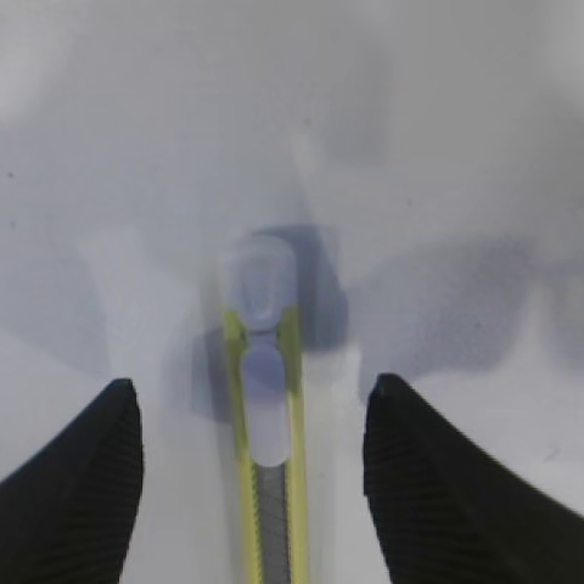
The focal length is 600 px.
**Question:** Relative move from jaws to the slim yellow-green utility knife at (267, 488)? Report lengths in millimeters. Just the number. Count left and down and forward as positive.
**Answer:** [-4, 25, 0]

